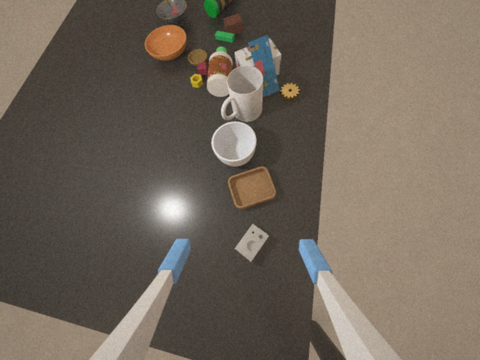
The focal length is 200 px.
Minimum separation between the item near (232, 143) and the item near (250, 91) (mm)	24 millimeters
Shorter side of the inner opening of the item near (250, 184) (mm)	71 millimeters
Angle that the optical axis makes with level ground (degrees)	71°
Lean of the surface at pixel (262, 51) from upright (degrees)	40°
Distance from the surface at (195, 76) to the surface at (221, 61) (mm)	101 millimeters
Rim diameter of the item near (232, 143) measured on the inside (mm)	94 millimeters
